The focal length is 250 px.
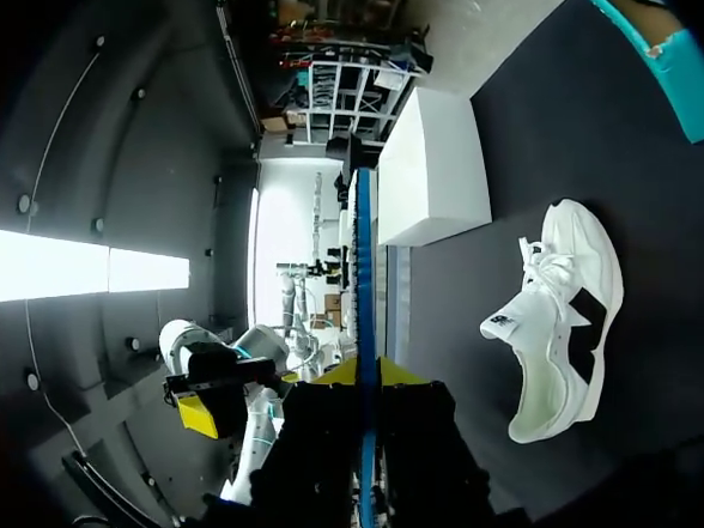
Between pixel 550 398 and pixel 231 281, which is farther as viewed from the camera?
pixel 231 281

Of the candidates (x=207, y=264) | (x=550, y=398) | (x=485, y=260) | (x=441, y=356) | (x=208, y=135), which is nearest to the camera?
(x=550, y=398)

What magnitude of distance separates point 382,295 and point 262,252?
3.659 meters

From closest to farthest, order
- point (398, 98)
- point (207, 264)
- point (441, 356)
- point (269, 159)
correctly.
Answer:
1. point (441, 356)
2. point (398, 98)
3. point (207, 264)
4. point (269, 159)

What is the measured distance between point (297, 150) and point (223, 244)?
92.94 inches

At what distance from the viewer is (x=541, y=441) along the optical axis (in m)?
0.230

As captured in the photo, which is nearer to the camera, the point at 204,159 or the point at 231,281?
the point at 204,159

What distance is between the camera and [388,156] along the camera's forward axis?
2.193ft

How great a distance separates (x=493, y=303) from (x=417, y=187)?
26.8 centimetres

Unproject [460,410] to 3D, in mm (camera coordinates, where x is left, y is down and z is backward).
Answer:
(-257, 356, -495)

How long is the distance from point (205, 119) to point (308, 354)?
4.147m

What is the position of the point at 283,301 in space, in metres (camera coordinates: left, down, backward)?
(0.465, 0.248, -1.639)

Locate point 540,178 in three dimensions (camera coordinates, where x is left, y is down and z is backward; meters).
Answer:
(-0.287, -0.133, -0.291)

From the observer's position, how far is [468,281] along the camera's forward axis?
51.4cm

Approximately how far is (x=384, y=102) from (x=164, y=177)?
3645 mm

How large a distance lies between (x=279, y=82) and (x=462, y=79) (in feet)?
7.512

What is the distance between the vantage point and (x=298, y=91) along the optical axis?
2.923 meters

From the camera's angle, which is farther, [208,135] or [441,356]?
[208,135]

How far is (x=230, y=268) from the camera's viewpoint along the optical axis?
4.405 m

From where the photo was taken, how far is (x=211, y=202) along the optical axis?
4195 mm

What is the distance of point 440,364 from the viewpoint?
628mm

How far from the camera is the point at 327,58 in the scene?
234.7cm

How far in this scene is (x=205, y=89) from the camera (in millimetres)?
2573
